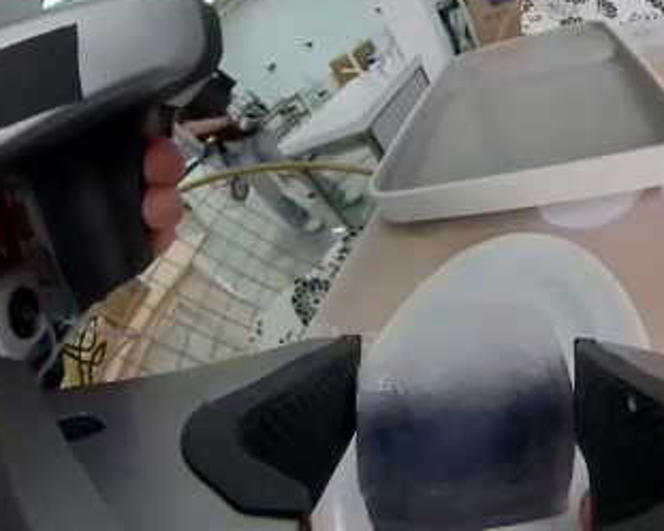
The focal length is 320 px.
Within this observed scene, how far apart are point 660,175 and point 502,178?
0.294ft

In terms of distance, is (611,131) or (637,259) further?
(611,131)

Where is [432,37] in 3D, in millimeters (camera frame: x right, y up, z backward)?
(443, 1171, -1341)

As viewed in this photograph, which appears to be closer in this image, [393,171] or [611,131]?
[611,131]

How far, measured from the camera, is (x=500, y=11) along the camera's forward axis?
1078 millimetres

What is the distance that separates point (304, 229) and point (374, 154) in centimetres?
130.6

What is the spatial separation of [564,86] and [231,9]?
21.426 ft

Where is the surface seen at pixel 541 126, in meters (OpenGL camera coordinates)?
(0.152, 0.102, -0.190)

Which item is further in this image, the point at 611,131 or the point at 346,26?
the point at 346,26

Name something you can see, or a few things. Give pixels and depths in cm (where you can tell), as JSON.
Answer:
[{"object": "tray", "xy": [536, 122], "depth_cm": 19.6}, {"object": "white plate", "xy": [513, 256]}, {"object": "dark band", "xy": [466, 438]}]

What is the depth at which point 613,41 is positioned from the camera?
0.181 metres

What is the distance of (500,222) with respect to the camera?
17.5cm

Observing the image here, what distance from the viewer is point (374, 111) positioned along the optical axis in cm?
108.3

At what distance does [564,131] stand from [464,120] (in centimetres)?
10.6

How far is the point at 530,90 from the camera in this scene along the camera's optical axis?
0.745ft

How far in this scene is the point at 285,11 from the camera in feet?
14.627

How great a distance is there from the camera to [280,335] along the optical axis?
18.52 inches

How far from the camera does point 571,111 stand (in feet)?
0.585
